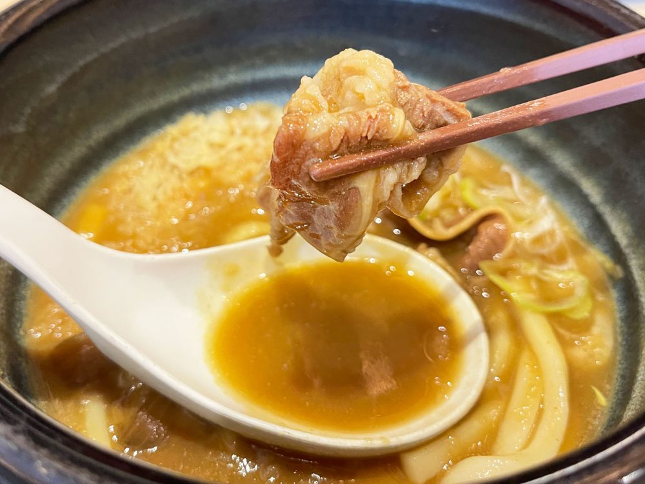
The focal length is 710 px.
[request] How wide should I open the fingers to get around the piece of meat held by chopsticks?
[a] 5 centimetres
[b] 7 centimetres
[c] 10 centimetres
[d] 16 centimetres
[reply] [a]
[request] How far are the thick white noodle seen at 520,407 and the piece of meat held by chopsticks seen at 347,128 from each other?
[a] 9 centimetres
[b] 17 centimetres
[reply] [a]
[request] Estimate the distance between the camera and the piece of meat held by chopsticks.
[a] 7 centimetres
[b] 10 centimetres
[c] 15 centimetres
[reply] [c]
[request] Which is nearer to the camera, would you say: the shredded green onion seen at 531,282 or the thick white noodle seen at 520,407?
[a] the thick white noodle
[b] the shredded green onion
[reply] [a]
